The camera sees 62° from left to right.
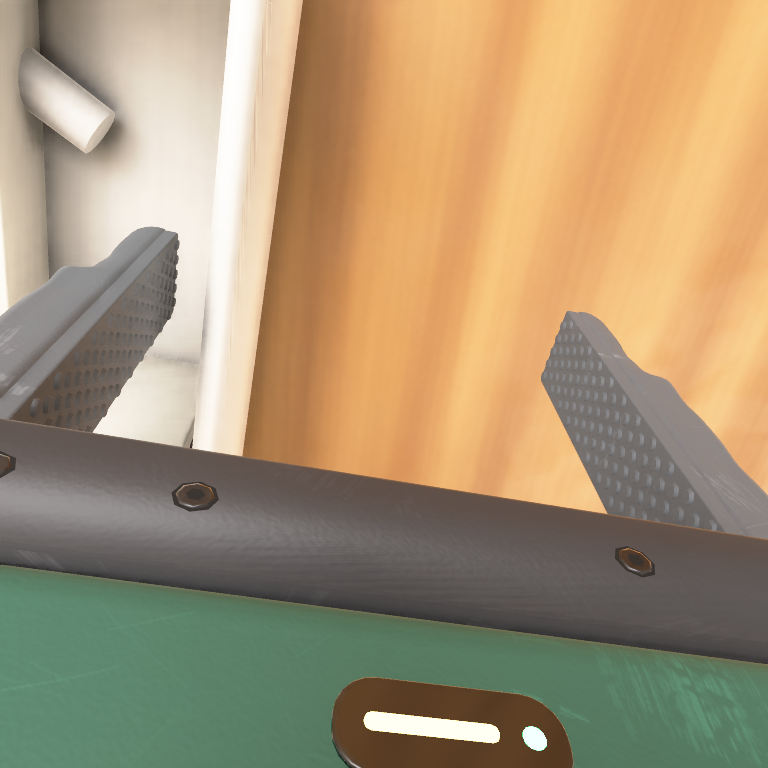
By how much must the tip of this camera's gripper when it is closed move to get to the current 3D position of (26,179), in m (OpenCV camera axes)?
(-0.110, -0.044, 0.019)

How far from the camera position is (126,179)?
0.22 m

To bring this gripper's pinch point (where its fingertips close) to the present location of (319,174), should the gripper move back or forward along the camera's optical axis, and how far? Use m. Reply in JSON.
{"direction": "forward", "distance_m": 0.043}

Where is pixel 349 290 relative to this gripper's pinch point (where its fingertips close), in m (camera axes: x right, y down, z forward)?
(-0.010, -0.015, 0.065)

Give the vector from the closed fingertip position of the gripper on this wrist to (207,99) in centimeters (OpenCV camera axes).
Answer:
(-5.4, -7.1, 2.2)

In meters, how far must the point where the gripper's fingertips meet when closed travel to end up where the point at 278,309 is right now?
0.08

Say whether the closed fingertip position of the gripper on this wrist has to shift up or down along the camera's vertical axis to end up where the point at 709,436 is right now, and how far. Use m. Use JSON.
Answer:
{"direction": "down", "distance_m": 0.032}

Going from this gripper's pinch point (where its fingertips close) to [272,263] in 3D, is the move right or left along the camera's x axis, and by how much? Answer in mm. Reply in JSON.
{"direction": "left", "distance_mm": 39}

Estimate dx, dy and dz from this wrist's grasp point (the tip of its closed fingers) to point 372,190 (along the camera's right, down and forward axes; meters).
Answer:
(-0.001, -0.049, 0.046)

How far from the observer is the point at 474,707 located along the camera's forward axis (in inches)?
2.03

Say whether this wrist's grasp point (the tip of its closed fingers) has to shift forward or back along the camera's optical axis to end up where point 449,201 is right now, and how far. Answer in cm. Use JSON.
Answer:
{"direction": "forward", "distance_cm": 4.9}

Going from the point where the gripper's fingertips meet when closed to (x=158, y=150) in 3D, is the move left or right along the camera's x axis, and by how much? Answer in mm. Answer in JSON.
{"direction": "left", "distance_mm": 72}

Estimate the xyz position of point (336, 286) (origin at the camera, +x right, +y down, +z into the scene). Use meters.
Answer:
(-0.018, -0.038, 0.248)

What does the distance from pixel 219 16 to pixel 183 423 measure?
5.07 inches

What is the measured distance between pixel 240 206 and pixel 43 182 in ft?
0.38

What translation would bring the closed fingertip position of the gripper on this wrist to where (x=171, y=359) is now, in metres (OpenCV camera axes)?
(-0.080, 0.011, 0.067)

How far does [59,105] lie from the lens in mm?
192

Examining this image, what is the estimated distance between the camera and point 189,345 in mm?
249

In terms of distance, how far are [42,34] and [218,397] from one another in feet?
0.43

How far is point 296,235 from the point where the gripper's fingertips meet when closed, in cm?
7.0
